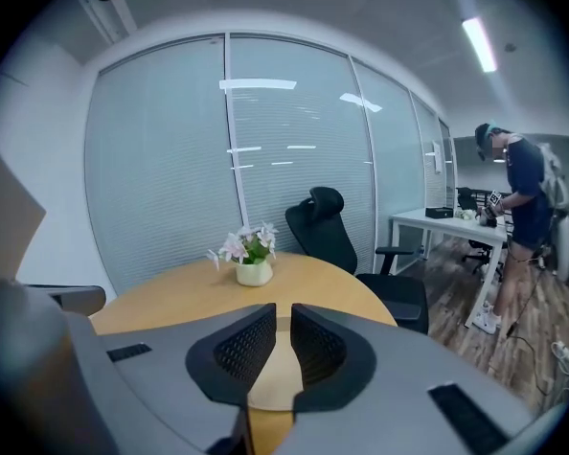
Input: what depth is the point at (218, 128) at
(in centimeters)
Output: Maybe 70.4 centimeters.
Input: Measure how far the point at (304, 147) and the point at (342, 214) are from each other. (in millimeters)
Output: Around 537 millimeters, point to point.
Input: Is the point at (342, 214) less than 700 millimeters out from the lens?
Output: no
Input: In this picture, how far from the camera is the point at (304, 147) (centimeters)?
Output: Roughly 86.3 centimeters.
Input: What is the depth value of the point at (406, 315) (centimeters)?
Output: Estimated at 31.4 centimeters.
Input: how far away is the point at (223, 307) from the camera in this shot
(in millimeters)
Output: The depth is 361 millimeters.
